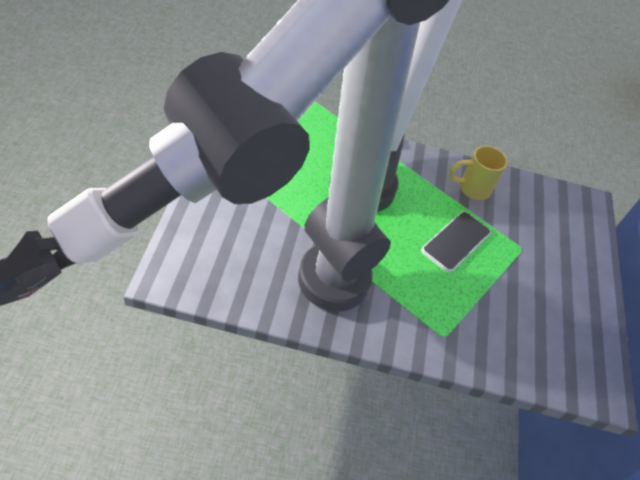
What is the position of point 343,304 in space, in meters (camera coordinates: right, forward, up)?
(0.038, 1.048, -0.105)

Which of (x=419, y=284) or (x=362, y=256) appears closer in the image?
(x=362, y=256)

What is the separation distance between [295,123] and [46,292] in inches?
55.38

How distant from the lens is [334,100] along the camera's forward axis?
2389 millimetres

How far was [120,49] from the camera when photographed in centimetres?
238.0

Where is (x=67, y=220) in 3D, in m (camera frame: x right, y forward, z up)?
(-0.230, 0.588, 0.018)

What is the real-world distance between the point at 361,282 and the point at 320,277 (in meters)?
0.07

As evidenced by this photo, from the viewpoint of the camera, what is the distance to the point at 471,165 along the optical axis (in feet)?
4.05

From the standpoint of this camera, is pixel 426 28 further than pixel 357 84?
Yes

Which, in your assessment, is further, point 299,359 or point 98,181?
point 98,181

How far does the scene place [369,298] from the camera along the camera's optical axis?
1.10m

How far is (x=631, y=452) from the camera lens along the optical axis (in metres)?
1.14

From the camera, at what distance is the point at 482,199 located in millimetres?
1276

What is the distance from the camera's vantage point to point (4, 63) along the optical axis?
88.31 inches

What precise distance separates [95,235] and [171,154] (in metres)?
0.10

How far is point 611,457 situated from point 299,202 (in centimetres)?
75.3

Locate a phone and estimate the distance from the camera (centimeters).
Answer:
(456, 241), 118.9 centimeters

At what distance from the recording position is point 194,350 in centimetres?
169.8
